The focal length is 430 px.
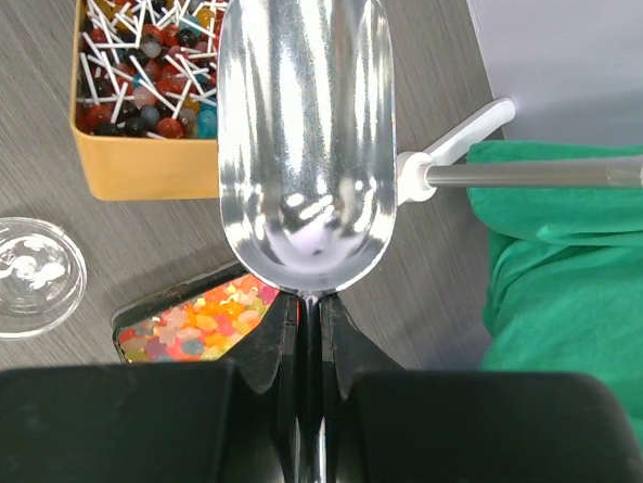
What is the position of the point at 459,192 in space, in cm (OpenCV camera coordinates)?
(18.0, -6.4, 55.8)

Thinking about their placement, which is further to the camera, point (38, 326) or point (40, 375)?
point (38, 326)

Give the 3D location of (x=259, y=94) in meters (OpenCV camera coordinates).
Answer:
(-0.020, -0.048, 0.139)

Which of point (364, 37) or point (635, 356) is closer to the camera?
point (364, 37)

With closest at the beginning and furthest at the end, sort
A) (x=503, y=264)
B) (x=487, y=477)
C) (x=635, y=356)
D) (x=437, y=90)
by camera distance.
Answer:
1. (x=487, y=477)
2. (x=635, y=356)
3. (x=503, y=264)
4. (x=437, y=90)

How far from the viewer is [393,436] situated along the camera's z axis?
3.6cm

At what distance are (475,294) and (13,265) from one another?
1.742ft

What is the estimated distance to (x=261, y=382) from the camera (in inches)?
2.68

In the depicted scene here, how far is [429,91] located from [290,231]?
1.440 feet

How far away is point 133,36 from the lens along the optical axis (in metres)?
0.308

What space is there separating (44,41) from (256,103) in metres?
0.285

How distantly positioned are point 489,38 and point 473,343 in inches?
16.03

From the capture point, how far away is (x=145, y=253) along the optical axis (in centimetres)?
37.5

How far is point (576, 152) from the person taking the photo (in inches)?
15.07

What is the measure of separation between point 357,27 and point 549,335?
334 mm

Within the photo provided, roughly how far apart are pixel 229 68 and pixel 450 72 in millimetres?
464

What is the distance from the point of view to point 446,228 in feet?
1.815

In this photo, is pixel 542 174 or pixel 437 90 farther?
pixel 437 90

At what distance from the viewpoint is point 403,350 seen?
0.538 meters

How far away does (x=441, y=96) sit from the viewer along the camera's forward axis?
1.732ft

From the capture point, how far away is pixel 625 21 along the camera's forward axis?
1.369 feet

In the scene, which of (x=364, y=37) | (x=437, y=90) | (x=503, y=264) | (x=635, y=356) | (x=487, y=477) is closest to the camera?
(x=487, y=477)

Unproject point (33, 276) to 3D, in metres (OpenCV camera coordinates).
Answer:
(-0.230, 0.028, 0.334)
